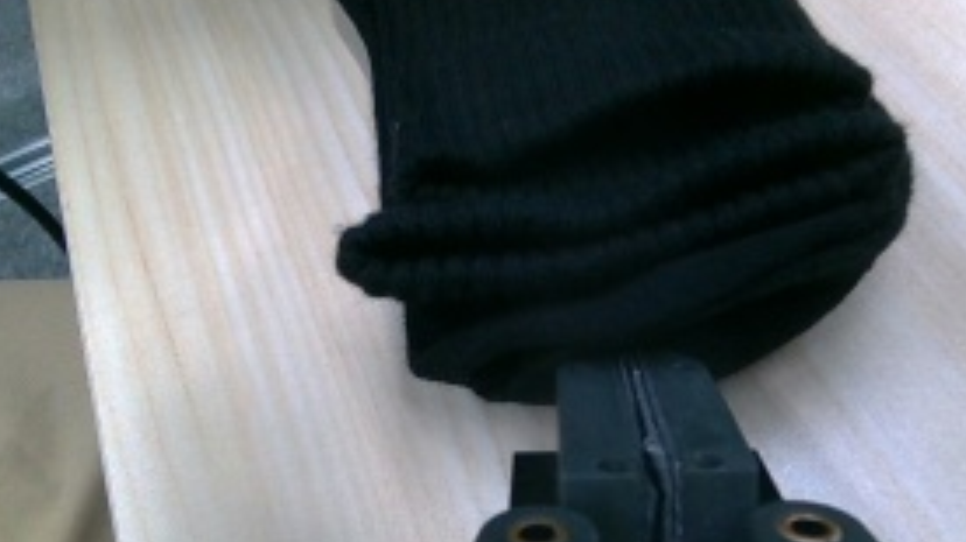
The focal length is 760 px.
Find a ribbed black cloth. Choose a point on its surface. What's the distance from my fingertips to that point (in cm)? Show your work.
Where the fingertips would meet: at (618, 424), depth ≈ 11.2 cm
Ribbed black cloth: at (645, 159), depth ≈ 10.9 cm
Ahead = object depth - fingertip depth = 10.9 - 11.2 = -0.3 cm
Right of the fingertips ≈ 0.4 cm
Down from the fingertips ≈ -3.8 cm
Straight-line distance = √(ahead² + right² + down²) = √((-0.3)² + 0.4² + (-3.8)²) = 3.8 cm
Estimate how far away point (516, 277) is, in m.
0.104
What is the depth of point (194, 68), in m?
0.177
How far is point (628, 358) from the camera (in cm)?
9.3
